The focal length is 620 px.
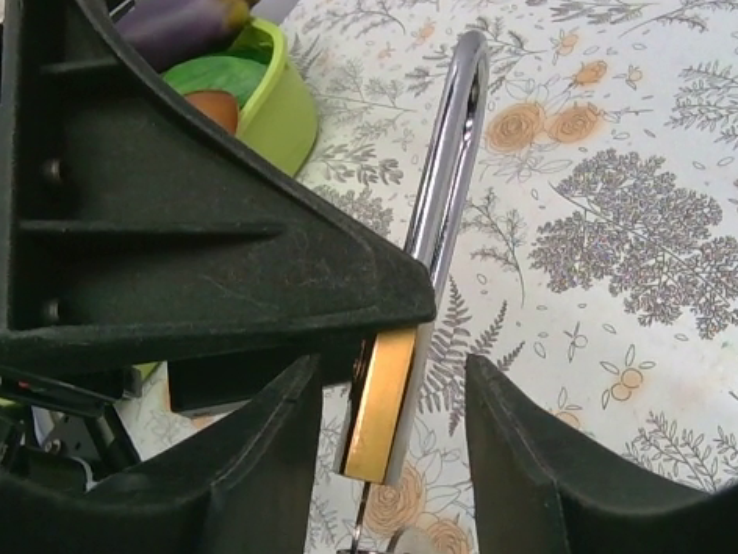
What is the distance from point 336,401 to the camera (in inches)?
14.45

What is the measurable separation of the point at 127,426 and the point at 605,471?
1.523ft

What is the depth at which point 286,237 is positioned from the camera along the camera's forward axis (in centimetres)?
12.8

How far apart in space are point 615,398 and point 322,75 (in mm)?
406

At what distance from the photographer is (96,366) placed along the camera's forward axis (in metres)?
0.12

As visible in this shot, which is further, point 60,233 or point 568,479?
point 60,233

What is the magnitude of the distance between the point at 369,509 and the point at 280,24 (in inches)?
23.07

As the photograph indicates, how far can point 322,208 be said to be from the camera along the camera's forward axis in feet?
0.42

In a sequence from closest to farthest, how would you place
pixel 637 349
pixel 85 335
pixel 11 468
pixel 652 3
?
pixel 85 335, pixel 637 349, pixel 652 3, pixel 11 468

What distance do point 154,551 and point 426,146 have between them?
405 millimetres

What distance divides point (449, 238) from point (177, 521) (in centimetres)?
10.2

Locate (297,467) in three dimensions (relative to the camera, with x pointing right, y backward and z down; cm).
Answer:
(-1.2, -10.8, 3.4)

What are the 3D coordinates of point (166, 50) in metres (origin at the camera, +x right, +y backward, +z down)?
(-0.155, -0.482, -0.174)

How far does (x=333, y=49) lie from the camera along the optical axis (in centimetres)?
57.6

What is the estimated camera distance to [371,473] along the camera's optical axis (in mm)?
121

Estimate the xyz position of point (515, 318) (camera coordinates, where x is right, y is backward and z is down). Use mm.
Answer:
(78, -323, 22)

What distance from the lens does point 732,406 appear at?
24.2 cm

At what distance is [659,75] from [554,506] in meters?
0.35

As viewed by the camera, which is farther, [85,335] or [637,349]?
[637,349]

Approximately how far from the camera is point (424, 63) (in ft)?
1.58

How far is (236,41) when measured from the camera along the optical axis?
501 mm

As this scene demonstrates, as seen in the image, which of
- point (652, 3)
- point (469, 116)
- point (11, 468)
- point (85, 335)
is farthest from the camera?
point (11, 468)

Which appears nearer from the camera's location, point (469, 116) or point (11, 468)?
point (469, 116)
